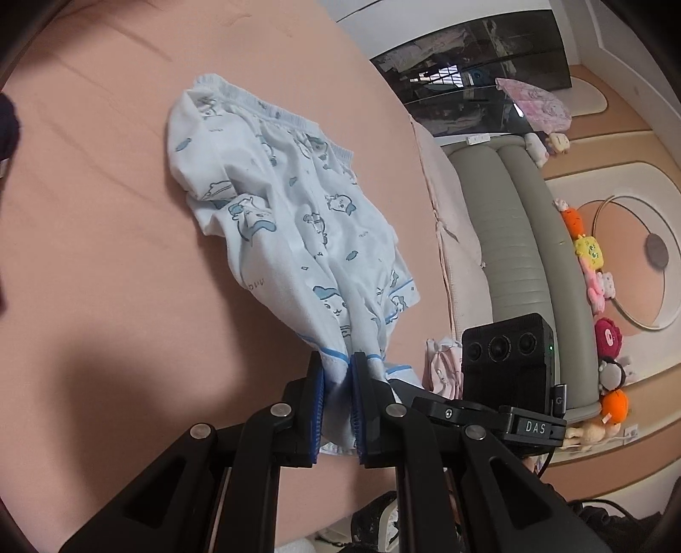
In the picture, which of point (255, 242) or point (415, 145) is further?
point (415, 145)

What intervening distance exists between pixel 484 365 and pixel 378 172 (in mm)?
471

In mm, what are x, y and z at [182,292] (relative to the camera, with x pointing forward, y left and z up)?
(136, 89, 0)

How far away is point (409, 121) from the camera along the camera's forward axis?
0.980 m

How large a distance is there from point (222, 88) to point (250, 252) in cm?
15.7

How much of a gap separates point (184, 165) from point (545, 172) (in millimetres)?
1740

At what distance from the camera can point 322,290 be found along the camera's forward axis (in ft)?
0.425

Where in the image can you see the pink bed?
[107,264]

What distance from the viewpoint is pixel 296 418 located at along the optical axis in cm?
7.7

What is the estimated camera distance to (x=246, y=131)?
0.157 meters

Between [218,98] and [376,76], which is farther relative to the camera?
[376,76]

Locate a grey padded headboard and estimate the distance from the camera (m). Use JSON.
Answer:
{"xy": [524, 264], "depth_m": 0.924}

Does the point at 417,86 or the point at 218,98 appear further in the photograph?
the point at 417,86

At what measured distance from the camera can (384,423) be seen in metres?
0.073

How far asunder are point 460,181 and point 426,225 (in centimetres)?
74.0

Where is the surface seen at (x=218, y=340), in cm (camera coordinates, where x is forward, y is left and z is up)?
(14.8, 7.2, -2.9)

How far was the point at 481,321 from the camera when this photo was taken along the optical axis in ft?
2.707

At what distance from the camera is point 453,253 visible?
0.779 meters

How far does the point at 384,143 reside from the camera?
60.2 centimetres
